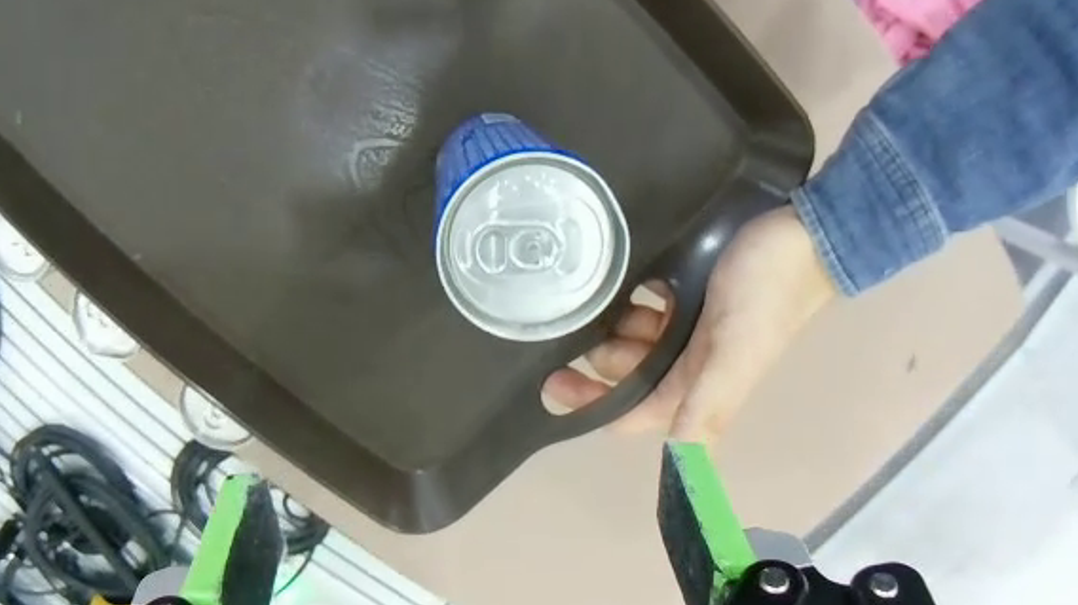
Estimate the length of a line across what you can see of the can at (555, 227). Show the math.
Physical size ≈ 5.1 cm
Opposite edges: (435, 227), (627, 227)
Size in pixels = 627 - 435 = 192 px
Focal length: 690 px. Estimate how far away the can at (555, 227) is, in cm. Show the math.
Distance from the camera = focal length · physical size / size in pixels = 690 · 5.1 / 192 = 18.3 cm
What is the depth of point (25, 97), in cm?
27.4
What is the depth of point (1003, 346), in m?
1.595
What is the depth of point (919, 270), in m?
0.533
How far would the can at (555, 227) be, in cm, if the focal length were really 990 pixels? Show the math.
Distance from the camera = focal length · physical size / size in pixels = 990 · 5.1 / 192 = 26.3 cm
